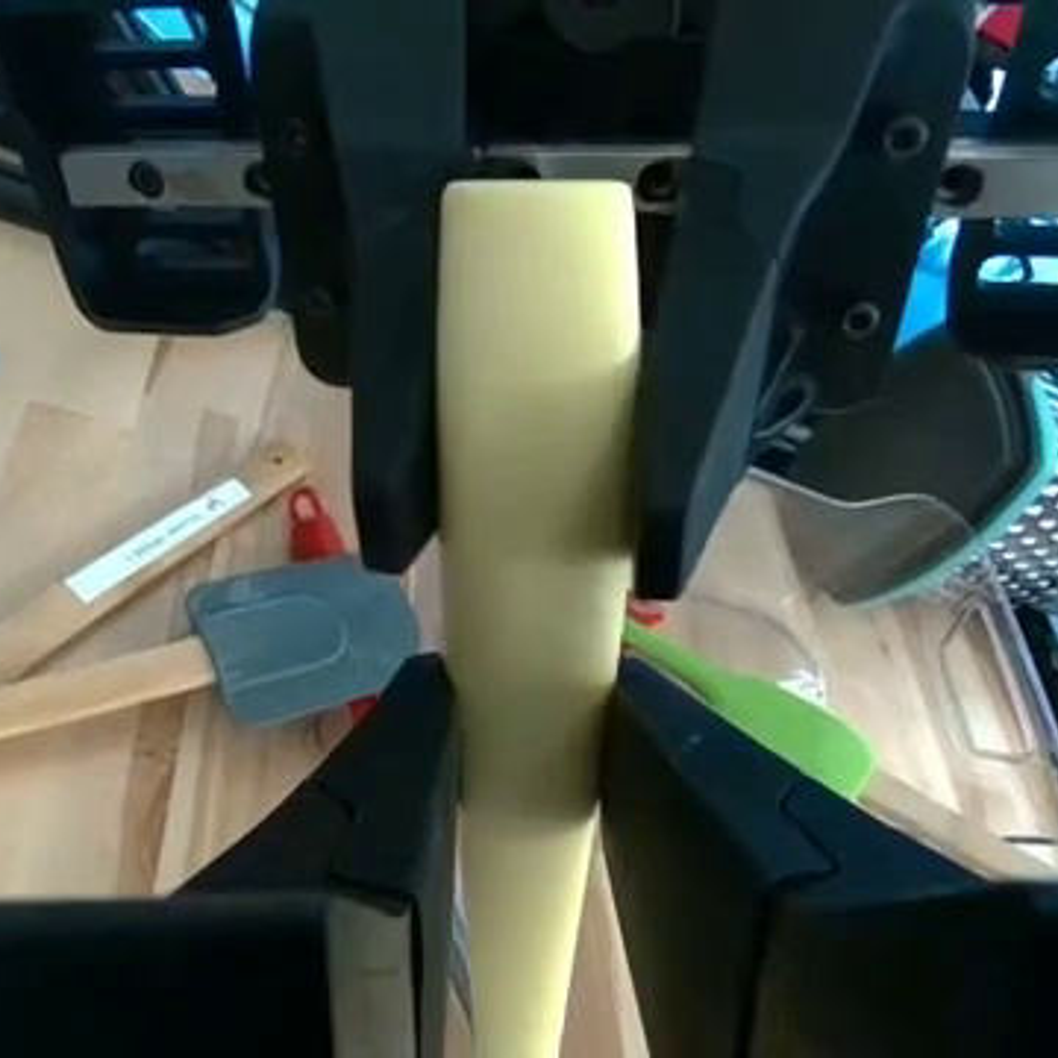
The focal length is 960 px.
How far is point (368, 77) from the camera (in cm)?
11.1
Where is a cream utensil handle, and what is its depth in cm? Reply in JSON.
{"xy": [536, 280], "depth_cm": 8.1}
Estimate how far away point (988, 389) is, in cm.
45.9
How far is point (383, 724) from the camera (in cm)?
8.5
